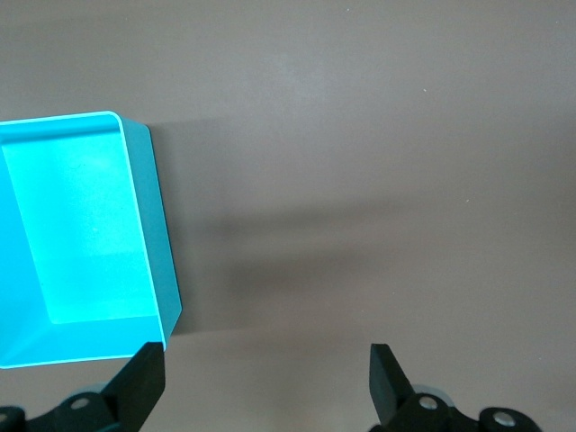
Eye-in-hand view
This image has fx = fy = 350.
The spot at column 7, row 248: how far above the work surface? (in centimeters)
4.0 cm
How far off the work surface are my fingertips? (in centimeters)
37.5 cm
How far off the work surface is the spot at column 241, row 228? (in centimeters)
0.0 cm
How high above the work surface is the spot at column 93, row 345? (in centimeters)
7.3 cm
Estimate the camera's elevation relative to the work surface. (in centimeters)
52.1 cm
